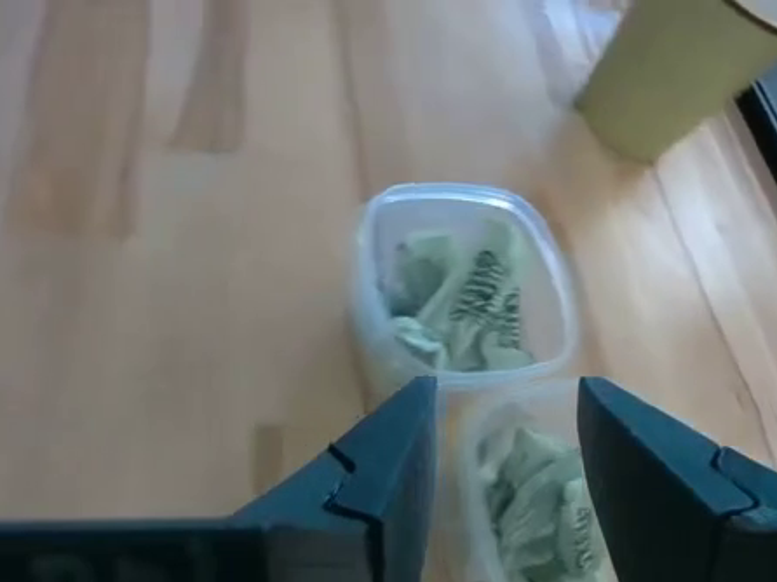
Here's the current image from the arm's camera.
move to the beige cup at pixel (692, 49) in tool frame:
4.6 in to the right, 3.2 in up, 10.1 in forward
